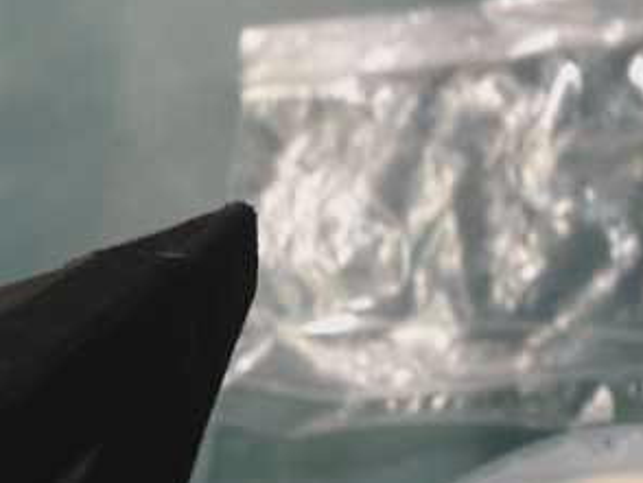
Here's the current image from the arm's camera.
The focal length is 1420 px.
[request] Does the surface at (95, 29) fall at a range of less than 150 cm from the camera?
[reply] yes
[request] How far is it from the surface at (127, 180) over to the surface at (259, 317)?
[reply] 106 mm
